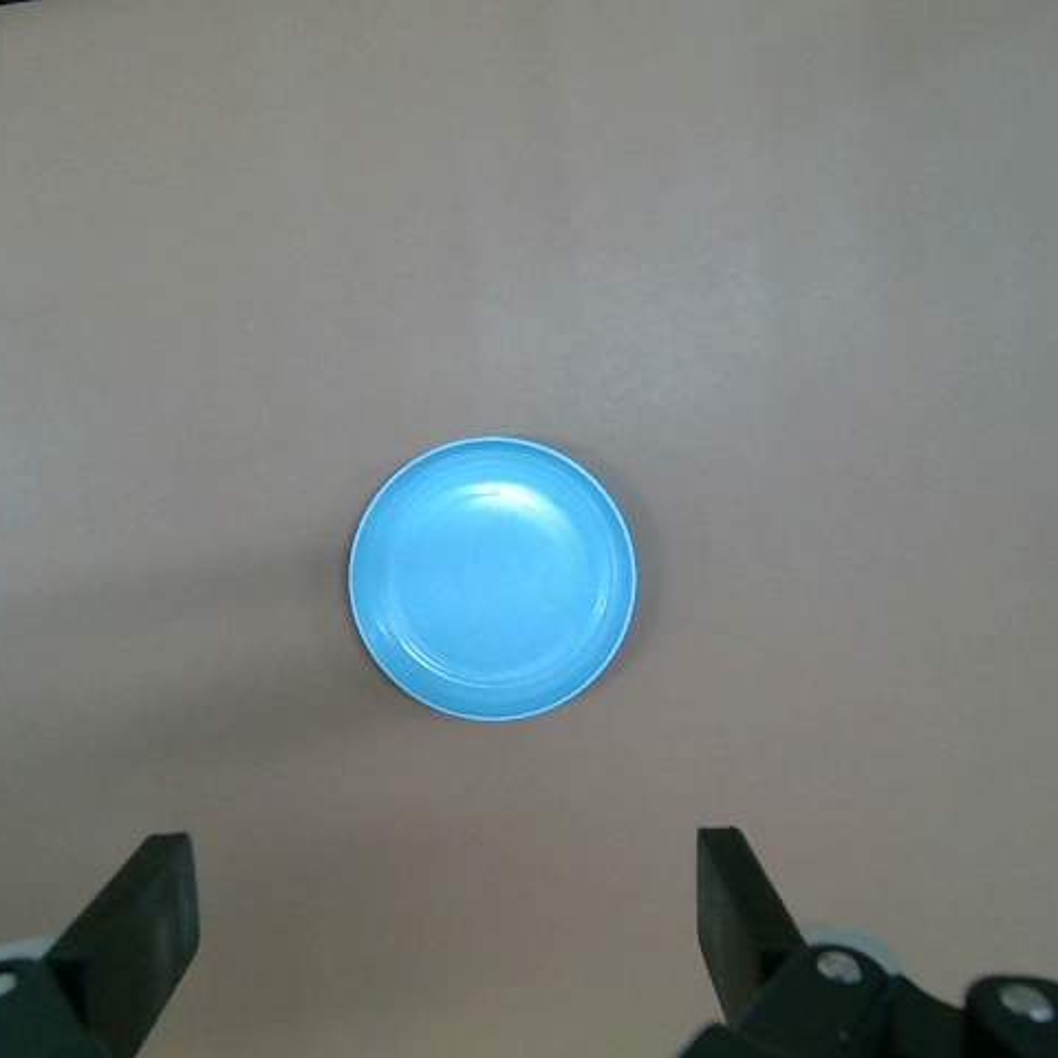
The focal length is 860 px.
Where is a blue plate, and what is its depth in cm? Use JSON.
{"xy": [494, 583], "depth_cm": 60.9}
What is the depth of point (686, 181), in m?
0.581
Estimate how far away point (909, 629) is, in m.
0.614
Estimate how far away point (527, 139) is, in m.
0.578
